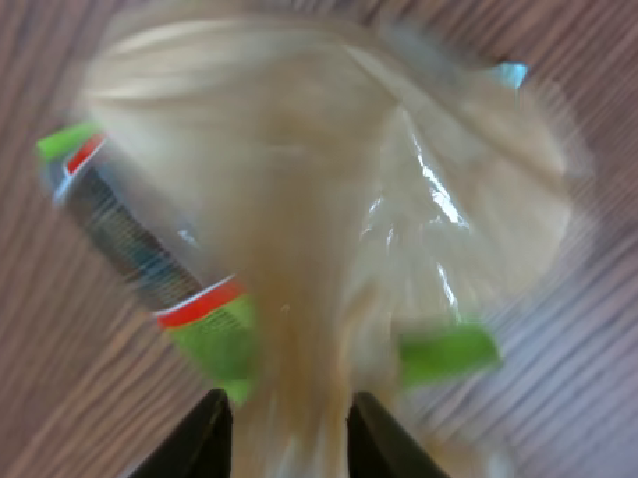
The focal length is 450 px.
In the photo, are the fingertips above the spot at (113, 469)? Yes.
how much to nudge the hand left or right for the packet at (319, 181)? Right 1.4 cm.
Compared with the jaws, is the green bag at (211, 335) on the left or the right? Left.
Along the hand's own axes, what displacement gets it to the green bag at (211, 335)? Left 4.1 cm, down 6.8 cm, forward 12.4 cm.
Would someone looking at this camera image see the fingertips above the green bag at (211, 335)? No.
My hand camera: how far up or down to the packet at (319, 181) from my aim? Up 1.3 cm.
